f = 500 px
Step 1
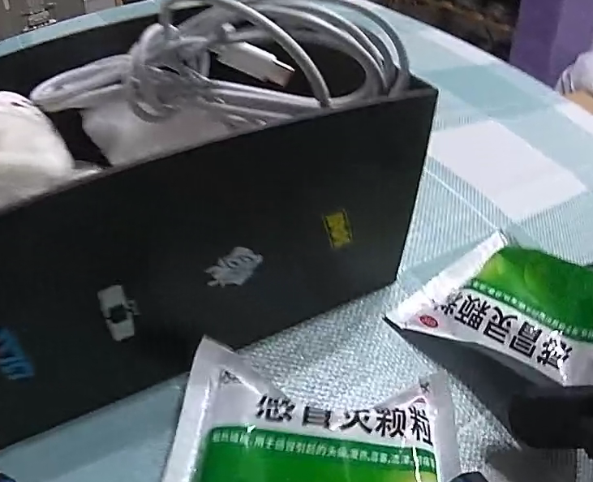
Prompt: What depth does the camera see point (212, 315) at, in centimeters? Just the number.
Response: 13.5

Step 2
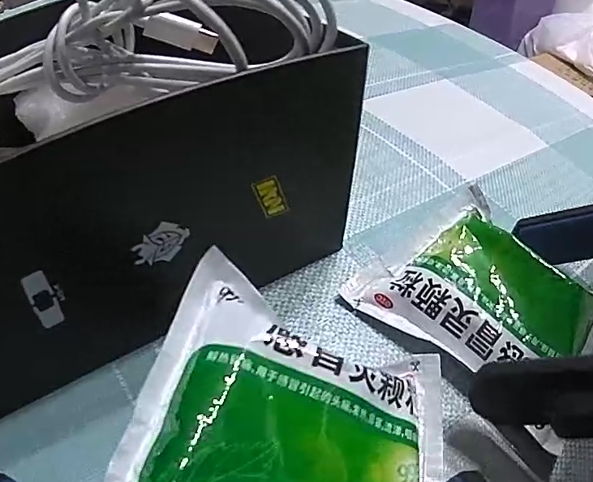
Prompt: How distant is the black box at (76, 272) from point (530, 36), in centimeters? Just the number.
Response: 144.4

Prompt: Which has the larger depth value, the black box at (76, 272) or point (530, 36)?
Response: point (530, 36)

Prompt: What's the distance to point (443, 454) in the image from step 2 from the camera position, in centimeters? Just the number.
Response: 11.8

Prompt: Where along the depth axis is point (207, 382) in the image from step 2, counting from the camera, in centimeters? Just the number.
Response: 10.8

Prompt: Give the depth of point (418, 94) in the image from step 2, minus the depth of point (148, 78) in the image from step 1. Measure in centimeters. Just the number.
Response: 13.1

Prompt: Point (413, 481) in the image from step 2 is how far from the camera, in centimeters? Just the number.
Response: 10.7

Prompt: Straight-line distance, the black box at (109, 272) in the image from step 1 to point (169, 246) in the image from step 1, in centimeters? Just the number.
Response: 1.5

